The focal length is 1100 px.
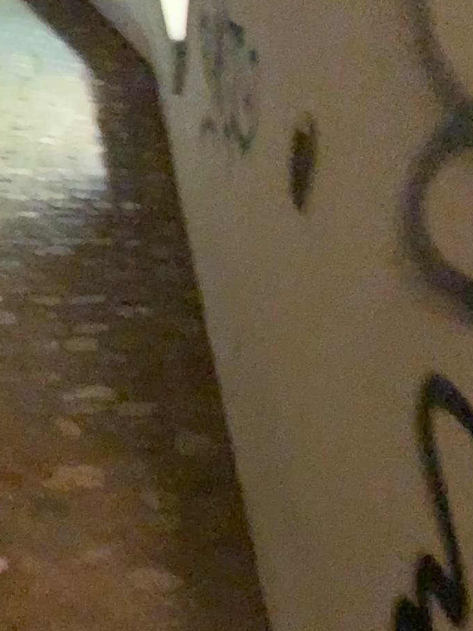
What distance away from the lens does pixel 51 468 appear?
208 cm

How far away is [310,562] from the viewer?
160 centimetres

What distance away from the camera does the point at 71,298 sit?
2766mm

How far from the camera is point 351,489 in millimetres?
1380

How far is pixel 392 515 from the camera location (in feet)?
3.78

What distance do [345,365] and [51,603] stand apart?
660 mm

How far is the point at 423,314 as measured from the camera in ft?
3.52

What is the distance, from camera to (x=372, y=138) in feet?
4.40

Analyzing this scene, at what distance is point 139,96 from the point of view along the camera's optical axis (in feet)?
14.6

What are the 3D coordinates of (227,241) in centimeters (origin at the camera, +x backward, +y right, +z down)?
(-261, -2, -17)

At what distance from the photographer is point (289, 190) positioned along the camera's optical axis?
1870 mm

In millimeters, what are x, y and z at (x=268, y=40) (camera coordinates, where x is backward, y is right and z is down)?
(-2191, 61, -529)

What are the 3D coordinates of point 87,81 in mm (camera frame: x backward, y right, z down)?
(-4619, -613, -956)
